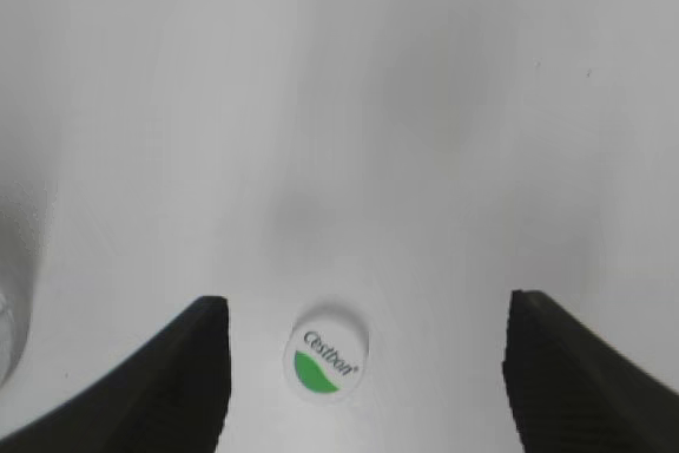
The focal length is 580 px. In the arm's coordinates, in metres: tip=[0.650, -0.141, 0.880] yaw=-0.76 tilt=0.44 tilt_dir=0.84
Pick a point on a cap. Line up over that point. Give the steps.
Cap: at (363, 361)
Going straight down, the gripper lands at: (368, 285)
Error right in the picture ≈ -0.002 m
Error up in the picture ≈ -0.028 m
Picture right, in the arm's axes = (cos(yaw), sin(yaw)) = (cos(-0.76), sin(-0.76)) = (0.725, -0.689)
Picture up, in the arm's axes = (-sin(yaw), cos(yaw)) = (0.689, 0.725)
Move = error right * picture right + error up * picture up = -0.002 * (0.725, -0.689) + (-0.028) * (0.689, 0.725) = (-0.021, -0.019) m
Target = tip + move = (0.650, -0.141) + (-0.021, -0.019) = (0.629, -0.160) m
Distance to move = sqrt((-0.021)^2 + (-0.019)^2) = 0.028 m
Lined up already (within 0.02 m)? 0.028 >= 0.02, so no
